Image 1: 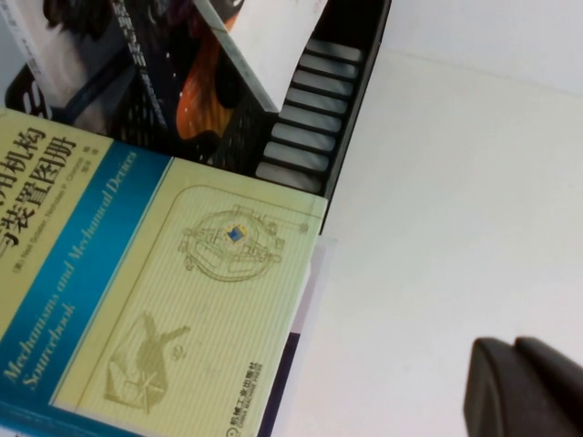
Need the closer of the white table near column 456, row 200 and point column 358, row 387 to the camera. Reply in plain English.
Point column 358, row 387 is nearer the lens.
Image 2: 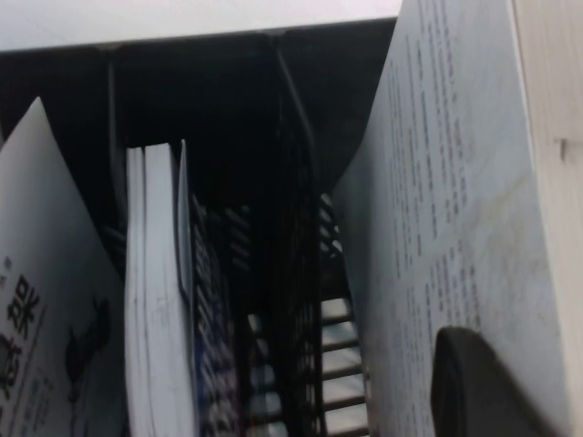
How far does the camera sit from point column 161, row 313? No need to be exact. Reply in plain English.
Its depth is about 19 cm.
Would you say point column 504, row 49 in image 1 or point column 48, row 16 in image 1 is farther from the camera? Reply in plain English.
Point column 504, row 49 in image 1 is further.
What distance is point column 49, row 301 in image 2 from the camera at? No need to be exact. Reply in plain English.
Maybe 25 cm.
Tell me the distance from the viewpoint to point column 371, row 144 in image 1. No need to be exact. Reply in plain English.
The camera is 52 cm from point column 371, row 144 in image 1.
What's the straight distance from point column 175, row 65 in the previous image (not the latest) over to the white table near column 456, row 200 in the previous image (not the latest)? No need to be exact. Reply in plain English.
Looks like 27 cm.
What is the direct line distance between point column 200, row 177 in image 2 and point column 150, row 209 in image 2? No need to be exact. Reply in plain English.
roughly 11 cm
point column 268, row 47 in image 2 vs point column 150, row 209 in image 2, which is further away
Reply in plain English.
point column 268, row 47 in image 2
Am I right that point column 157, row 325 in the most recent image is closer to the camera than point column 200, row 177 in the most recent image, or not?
Yep.
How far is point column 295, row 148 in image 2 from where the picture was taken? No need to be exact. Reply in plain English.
The camera is 28 cm from point column 295, row 148 in image 2.
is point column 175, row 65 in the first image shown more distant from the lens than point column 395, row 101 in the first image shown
Nope.
